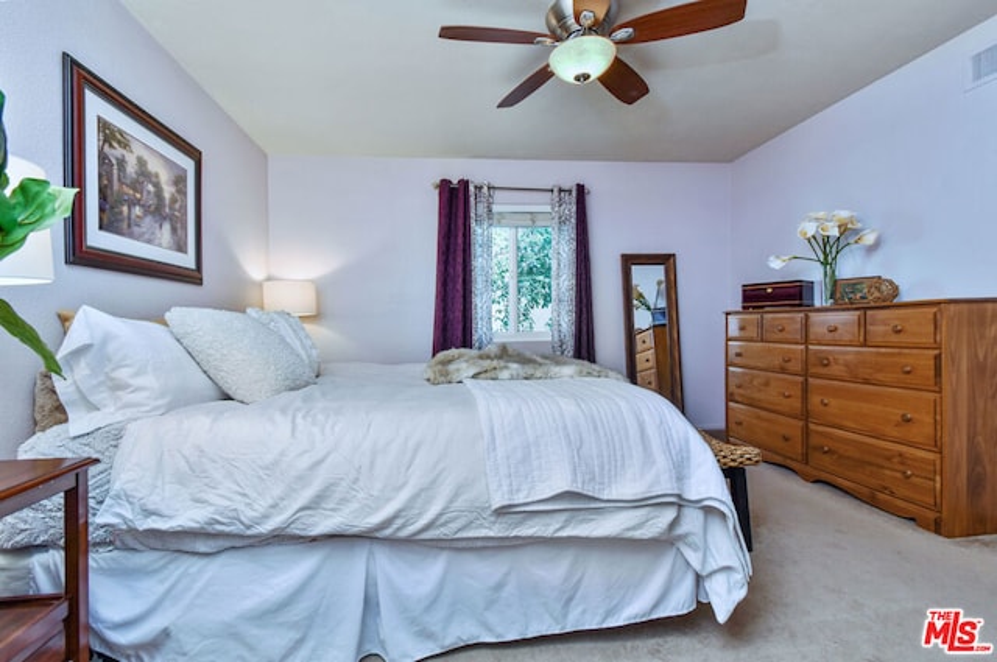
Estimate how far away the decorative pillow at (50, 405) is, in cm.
135.9
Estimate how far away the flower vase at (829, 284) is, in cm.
274.0
